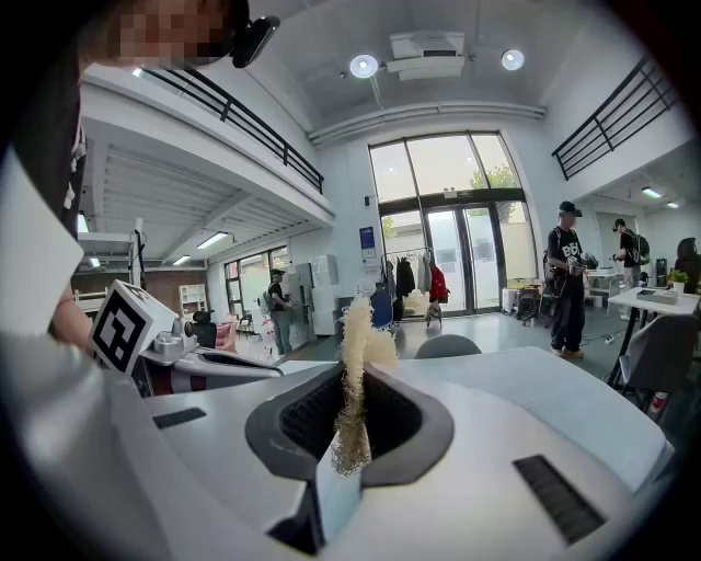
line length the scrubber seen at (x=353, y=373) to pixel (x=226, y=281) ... 6149 mm
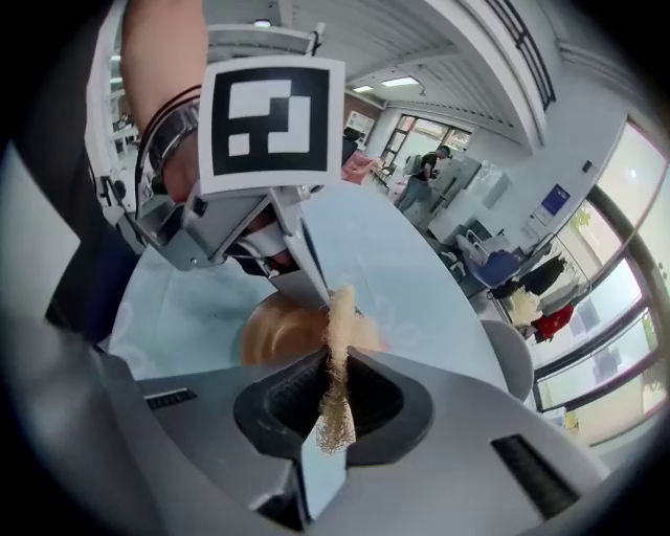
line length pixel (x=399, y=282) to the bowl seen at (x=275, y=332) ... 243 mm
